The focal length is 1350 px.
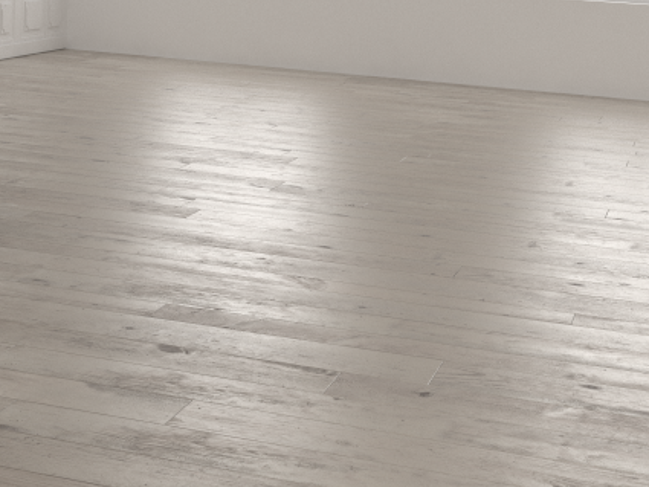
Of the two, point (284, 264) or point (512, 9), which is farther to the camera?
point (512, 9)

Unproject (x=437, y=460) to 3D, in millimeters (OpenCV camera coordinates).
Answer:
(307, 585, 3777)

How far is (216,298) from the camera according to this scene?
16.8 feet

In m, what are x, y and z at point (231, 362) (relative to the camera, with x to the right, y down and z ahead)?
(-0.30, 0.38, 4.45)

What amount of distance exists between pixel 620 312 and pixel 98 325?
6.55 feet

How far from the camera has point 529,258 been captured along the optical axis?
19.7 feet

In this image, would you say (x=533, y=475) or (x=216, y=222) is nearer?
(x=533, y=475)

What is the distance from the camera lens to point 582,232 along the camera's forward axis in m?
6.56

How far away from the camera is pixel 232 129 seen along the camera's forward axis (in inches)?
352

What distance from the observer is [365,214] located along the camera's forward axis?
6.67m

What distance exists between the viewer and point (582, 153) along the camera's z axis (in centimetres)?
878

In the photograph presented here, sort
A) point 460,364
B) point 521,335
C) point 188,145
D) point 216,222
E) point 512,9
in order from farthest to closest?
point 512,9, point 188,145, point 216,222, point 521,335, point 460,364

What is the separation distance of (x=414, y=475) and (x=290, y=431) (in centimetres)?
42

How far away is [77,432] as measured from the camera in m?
3.81

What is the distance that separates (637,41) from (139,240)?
22.5 ft

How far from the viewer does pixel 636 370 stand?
4.62m

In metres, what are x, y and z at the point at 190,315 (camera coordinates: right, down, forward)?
(-0.48, 0.25, 4.91)

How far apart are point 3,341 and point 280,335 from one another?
3.07ft

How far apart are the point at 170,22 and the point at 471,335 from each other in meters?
8.43

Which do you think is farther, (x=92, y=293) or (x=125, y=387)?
(x=92, y=293)

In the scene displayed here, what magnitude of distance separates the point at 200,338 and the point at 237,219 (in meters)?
1.80

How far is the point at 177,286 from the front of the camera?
17.3 feet

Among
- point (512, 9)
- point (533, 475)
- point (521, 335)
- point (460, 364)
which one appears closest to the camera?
point (533, 475)
